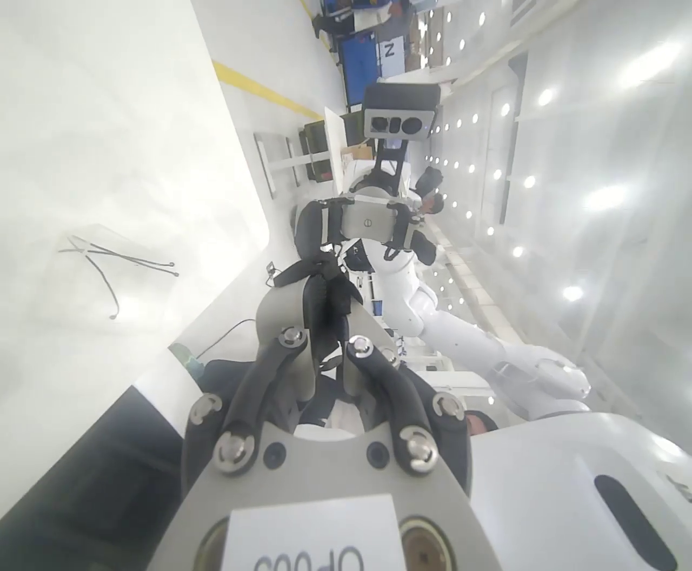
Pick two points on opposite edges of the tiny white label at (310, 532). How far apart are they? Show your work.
Physical span ≈ 3.3 cm
Opposite edges: (228, 532), (398, 532)
Apparent span = 398 - 228 = 170 px
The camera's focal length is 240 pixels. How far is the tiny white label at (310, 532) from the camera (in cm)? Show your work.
Depth = focal length * physical span / apparent span = 240 * 3.3 / 170 = 4.7 cm
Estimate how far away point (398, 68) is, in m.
5.221
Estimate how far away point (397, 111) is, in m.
0.214
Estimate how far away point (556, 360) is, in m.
0.445
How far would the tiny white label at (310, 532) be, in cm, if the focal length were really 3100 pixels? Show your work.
Depth = focal length * physical span / apparent span = 3100 * 3.3 / 170 = 60.2 cm
